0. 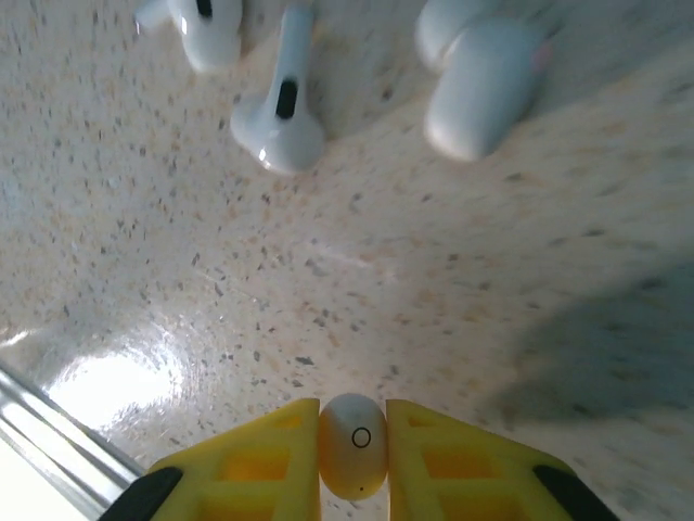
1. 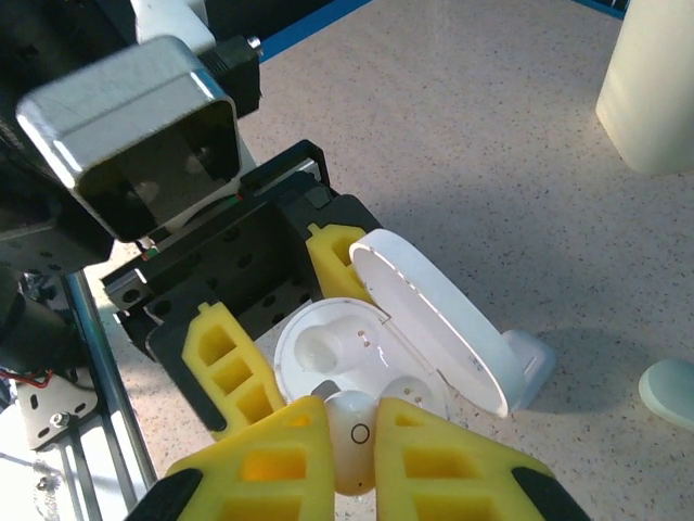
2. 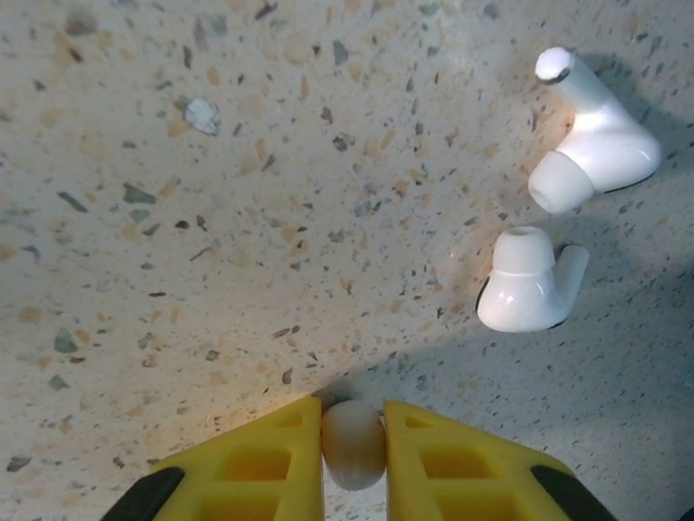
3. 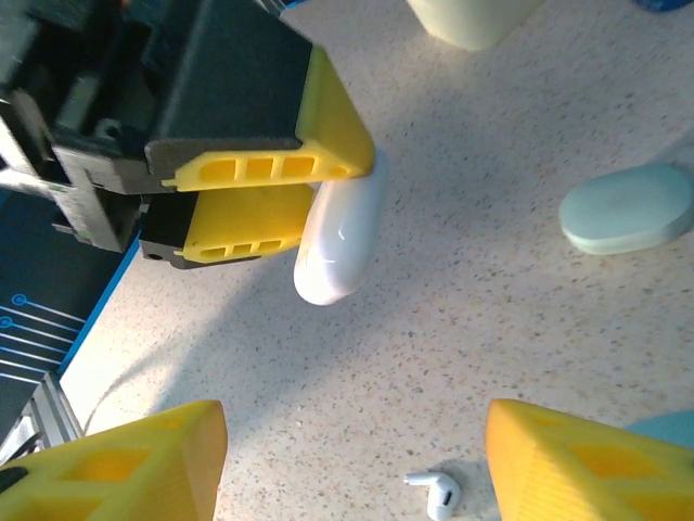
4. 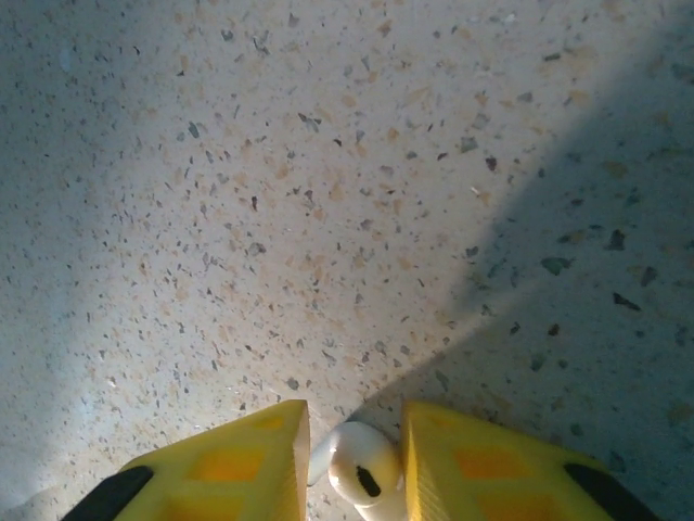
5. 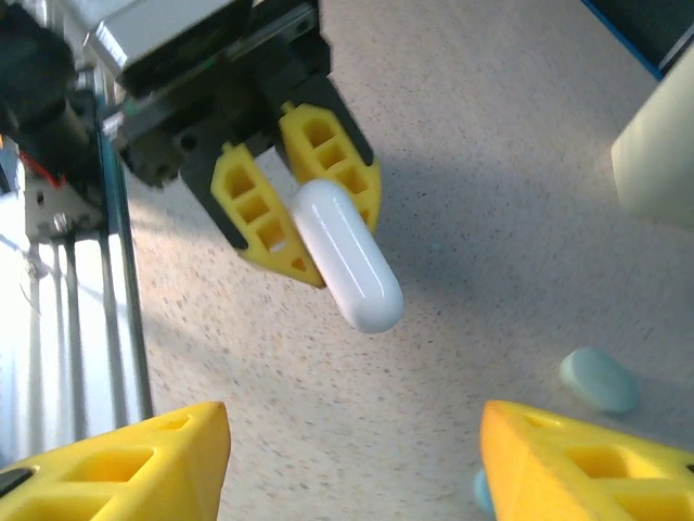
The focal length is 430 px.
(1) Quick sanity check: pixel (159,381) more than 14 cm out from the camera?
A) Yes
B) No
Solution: A
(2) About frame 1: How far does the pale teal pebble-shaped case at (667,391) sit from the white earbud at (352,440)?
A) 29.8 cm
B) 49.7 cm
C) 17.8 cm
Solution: A
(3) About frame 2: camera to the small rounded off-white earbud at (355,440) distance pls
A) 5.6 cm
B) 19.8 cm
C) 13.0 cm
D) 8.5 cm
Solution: D
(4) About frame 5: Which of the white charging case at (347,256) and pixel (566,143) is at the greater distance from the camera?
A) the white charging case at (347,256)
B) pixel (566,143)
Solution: B
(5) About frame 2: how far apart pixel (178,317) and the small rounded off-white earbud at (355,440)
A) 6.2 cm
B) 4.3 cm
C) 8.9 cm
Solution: B
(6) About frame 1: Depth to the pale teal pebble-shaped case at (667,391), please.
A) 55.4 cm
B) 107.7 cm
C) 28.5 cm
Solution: C
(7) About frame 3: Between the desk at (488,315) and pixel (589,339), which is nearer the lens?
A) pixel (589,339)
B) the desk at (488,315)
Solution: A
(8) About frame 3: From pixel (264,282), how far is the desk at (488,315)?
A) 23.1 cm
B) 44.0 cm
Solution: A
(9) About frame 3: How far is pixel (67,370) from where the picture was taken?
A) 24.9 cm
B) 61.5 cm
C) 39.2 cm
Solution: B
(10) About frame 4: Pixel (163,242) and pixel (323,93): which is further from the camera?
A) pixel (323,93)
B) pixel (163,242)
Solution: B
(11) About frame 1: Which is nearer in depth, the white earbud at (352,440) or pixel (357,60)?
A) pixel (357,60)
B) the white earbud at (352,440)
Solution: B
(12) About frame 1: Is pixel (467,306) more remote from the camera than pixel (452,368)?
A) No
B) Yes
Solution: A
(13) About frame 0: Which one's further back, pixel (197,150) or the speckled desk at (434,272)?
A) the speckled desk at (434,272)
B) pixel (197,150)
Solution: B
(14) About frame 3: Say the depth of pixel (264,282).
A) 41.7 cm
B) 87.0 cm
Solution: A
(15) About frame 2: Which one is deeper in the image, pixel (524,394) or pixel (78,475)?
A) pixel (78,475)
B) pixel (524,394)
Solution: B
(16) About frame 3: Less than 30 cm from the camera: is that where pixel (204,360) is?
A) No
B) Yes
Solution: A
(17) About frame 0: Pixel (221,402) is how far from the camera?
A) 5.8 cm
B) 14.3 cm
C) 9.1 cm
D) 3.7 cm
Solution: B
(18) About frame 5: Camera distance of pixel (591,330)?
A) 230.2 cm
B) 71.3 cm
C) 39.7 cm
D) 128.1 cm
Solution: C
